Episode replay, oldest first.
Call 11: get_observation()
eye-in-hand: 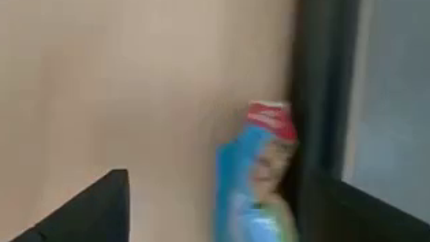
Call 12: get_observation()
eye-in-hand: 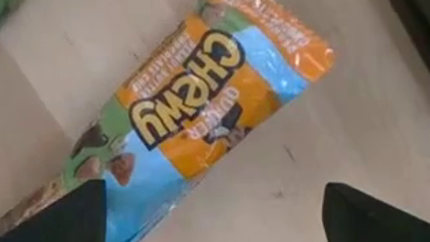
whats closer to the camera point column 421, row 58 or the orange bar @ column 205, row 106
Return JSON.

{"estimate": "orange bar @ column 205, row 106"}

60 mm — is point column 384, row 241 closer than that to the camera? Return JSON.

{"estimate": false}

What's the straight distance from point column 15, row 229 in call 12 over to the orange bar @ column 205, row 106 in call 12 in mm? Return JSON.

{"estimate_mm": 50}

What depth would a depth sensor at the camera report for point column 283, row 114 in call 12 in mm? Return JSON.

{"estimate_mm": 125}

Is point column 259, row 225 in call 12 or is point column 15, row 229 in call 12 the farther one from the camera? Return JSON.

{"estimate": "point column 259, row 225 in call 12"}

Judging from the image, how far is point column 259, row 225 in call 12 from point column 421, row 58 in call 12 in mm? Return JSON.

{"estimate_mm": 64}

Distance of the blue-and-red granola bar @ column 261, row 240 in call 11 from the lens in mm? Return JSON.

{"estimate_mm": 155}

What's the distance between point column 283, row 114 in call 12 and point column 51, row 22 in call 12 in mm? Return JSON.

{"estimate_mm": 69}

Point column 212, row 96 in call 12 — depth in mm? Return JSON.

{"estimate_mm": 103}

